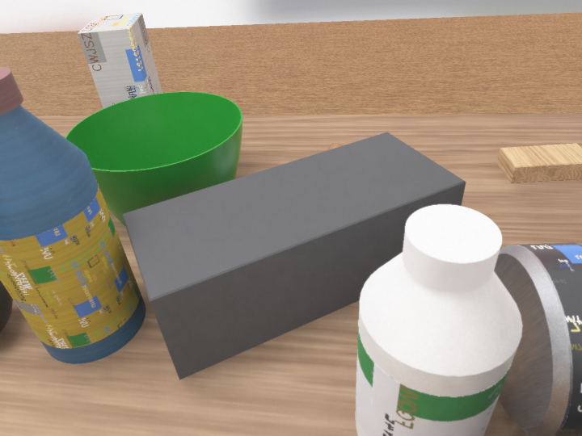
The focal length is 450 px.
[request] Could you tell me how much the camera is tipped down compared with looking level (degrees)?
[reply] 37°.
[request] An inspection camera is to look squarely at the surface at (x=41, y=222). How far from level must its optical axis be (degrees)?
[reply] 0°.
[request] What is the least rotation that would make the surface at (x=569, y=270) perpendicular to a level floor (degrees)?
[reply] 89°.
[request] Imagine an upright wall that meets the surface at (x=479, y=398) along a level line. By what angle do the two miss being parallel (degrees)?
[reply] 0°.
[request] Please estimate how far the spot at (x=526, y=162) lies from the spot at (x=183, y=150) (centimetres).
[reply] 30.2 cm.
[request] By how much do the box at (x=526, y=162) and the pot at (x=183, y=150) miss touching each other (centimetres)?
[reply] 22.4 cm.
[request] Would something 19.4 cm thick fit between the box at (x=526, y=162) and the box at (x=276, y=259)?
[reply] Nope.
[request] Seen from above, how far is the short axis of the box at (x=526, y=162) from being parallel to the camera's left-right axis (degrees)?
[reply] 87°.
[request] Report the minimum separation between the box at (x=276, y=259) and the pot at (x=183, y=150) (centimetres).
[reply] 3.0 cm.
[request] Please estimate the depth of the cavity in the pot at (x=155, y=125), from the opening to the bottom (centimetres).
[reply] 6.9 cm.
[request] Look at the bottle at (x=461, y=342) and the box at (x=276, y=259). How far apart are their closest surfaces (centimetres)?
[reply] 5.1 cm.
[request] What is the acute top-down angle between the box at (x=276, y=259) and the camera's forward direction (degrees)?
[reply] 67°.
